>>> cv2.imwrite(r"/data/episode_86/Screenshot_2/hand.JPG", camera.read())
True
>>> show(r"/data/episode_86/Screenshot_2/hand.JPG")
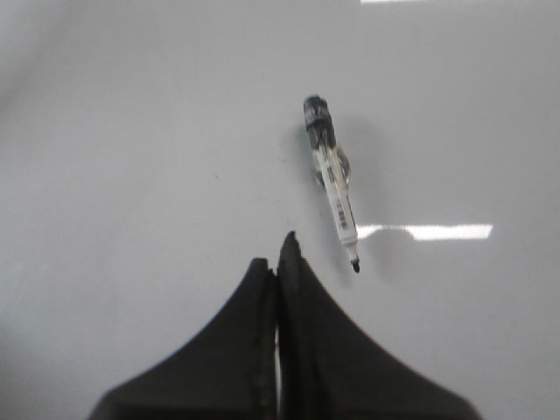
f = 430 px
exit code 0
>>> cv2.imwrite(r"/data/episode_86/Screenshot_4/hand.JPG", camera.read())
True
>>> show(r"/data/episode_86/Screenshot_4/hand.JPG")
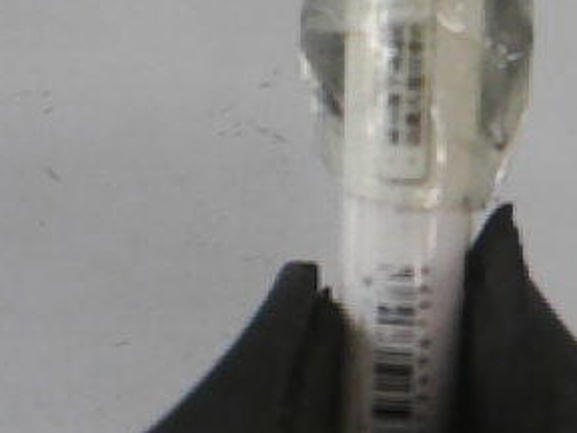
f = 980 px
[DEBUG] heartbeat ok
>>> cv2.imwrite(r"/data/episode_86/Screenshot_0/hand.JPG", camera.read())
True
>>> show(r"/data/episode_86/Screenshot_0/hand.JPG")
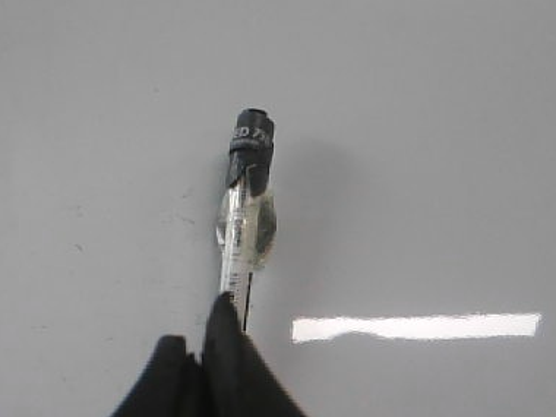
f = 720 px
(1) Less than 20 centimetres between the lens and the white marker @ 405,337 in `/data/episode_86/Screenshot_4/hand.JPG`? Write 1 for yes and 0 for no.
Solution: 1
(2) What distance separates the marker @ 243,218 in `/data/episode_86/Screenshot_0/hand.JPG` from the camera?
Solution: I'd say 34.4 centimetres.
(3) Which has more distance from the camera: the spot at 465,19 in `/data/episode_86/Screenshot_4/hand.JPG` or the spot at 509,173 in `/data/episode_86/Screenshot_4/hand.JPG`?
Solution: Looks like the spot at 509,173 in `/data/episode_86/Screenshot_4/hand.JPG`.
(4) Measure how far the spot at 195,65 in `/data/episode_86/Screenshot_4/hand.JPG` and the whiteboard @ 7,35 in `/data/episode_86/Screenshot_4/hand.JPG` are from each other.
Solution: Approximately 4.7 centimetres.
